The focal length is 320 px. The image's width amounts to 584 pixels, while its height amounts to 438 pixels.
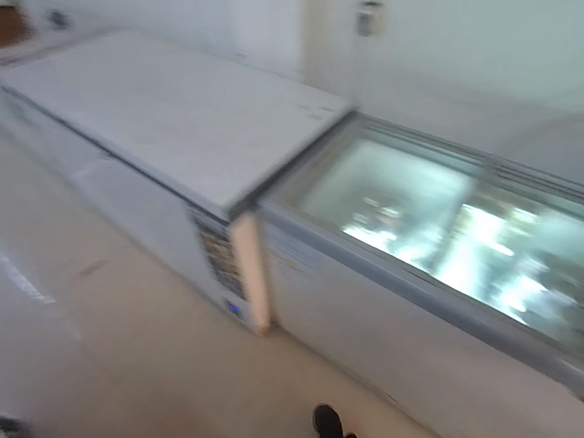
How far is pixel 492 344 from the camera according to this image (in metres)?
0.69

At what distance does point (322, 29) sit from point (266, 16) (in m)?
0.23

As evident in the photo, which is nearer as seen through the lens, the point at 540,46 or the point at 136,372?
the point at 540,46

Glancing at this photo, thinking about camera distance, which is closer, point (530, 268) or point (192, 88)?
point (530, 268)

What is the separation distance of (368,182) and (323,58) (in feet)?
2.06

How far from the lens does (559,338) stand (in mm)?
680

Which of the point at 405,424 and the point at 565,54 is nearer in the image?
the point at 565,54

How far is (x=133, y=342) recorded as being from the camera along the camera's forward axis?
5.555 ft

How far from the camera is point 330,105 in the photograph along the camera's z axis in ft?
3.86

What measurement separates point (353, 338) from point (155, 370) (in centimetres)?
97.6

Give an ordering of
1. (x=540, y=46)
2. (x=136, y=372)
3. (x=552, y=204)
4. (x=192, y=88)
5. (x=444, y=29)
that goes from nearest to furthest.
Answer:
(x=552, y=204) < (x=540, y=46) < (x=444, y=29) < (x=192, y=88) < (x=136, y=372)

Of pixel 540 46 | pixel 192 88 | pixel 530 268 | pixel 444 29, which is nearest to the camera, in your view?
pixel 530 268

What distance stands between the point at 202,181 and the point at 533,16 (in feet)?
3.84

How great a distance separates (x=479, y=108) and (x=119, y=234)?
202.0cm

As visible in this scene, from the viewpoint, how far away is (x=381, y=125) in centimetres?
117.9

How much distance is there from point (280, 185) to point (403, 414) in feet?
3.41

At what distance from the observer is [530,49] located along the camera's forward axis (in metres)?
1.09

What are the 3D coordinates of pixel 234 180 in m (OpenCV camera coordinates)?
(-0.175, -0.117, 0.985)

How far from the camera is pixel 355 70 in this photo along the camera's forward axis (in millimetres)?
1337

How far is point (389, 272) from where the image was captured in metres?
0.78

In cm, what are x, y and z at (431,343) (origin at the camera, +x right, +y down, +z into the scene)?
(50.9, 45.6, 116.9)

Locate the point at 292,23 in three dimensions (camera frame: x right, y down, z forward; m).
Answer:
(0.001, -0.778, 1.308)

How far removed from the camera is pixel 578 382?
1.961 feet
